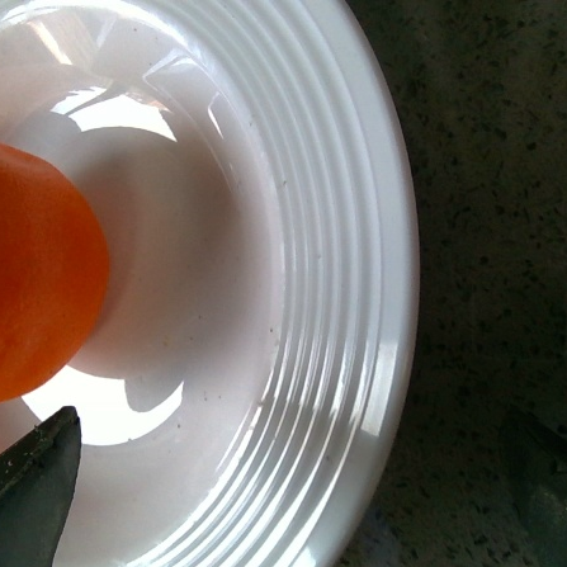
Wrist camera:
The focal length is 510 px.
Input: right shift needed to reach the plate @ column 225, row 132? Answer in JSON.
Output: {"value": false}
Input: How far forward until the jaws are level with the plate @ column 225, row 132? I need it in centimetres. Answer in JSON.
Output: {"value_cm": 6}
